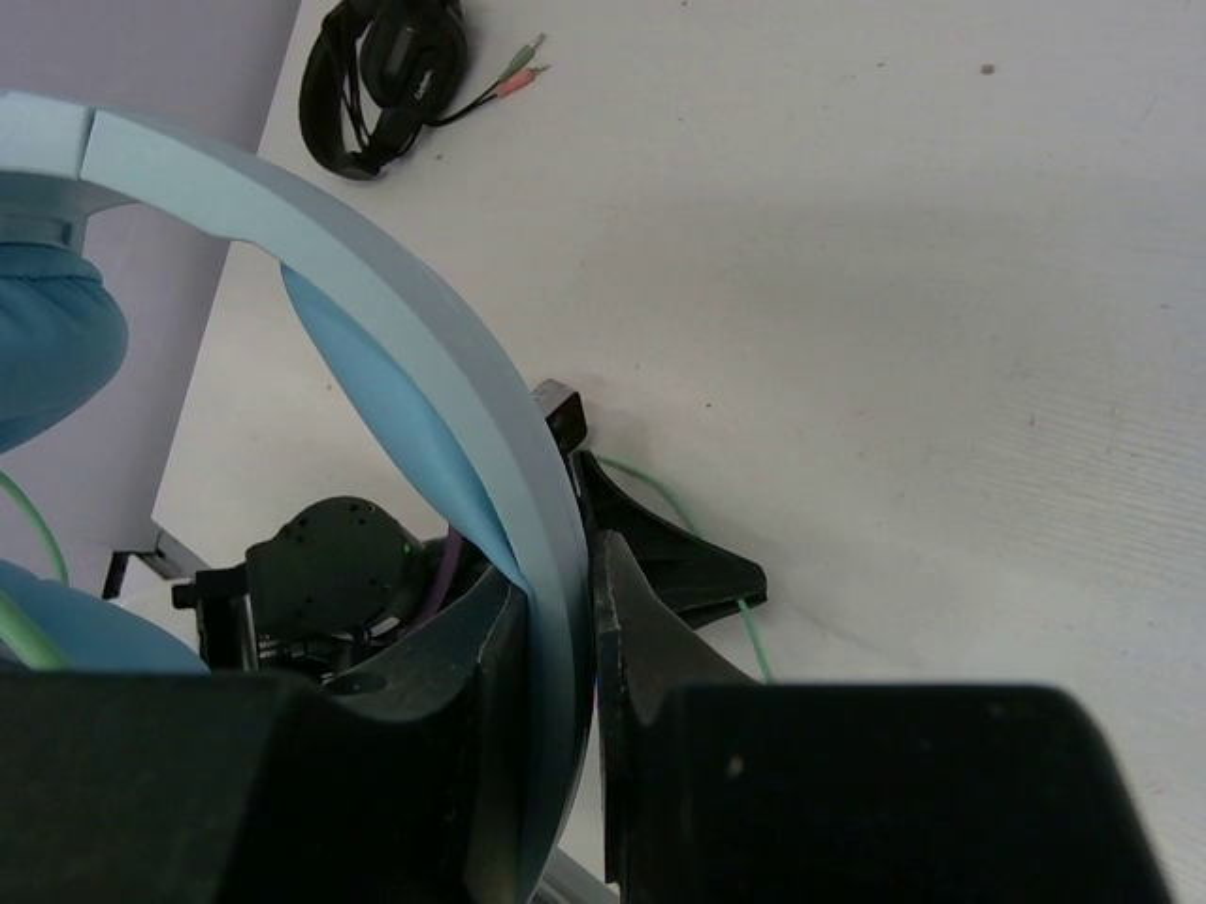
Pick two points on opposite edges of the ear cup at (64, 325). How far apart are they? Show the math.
Physical size ~ 3.0 cm
Endpoints: (64, 249), (64, 417)
Size in pixels = 417 - 249 = 168 px
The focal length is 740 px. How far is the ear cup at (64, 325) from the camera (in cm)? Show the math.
Distance from the camera = focal length * physical size / size in pixels = 740 * 3.0 / 168 = 13.2 cm
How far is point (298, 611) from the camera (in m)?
0.300
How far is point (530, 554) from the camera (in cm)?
10.7
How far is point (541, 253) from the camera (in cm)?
52.2
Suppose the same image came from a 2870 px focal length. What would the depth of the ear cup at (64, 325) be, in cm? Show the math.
Distance from the camera = focal length * physical size / size in pixels = 2870 * 3.0 / 168 = 51.2 cm
